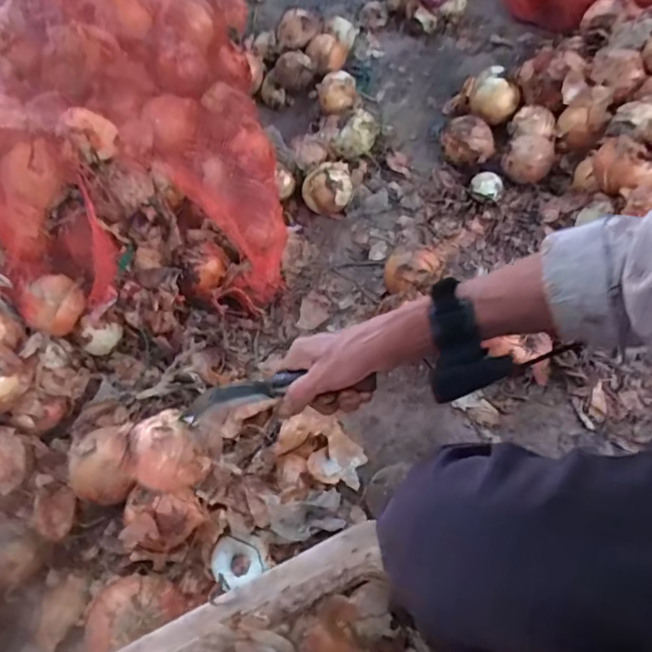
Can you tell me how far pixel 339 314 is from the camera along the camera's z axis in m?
0.882

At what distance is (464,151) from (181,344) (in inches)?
23.99

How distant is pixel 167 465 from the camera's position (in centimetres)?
51.4

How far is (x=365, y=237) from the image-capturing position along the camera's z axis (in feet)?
3.188

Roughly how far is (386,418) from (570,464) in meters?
0.483

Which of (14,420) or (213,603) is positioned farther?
(14,420)

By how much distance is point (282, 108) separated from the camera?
44.45 inches

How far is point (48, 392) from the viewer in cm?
76.4

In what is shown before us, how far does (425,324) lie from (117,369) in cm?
56.5

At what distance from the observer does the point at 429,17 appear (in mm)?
1249

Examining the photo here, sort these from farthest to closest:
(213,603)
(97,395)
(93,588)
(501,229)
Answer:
(501,229) > (97,395) > (93,588) > (213,603)

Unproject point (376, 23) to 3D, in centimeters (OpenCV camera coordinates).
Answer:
(12.1, -71.1, 129.6)

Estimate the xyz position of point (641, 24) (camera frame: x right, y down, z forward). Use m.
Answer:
(0.601, -0.572, 1.034)

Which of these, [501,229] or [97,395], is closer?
[97,395]

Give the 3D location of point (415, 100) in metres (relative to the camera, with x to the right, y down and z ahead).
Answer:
(0.195, -0.486, 1.182)

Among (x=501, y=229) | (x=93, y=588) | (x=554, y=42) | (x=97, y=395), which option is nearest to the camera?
(x=93, y=588)

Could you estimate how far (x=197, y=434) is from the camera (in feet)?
1.721

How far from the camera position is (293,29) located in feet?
3.798

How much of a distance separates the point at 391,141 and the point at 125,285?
0.579 m

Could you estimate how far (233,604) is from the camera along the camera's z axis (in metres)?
0.434

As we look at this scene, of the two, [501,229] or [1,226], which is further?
[501,229]

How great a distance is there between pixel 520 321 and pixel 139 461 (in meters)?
0.358

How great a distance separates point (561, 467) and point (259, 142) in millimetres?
707
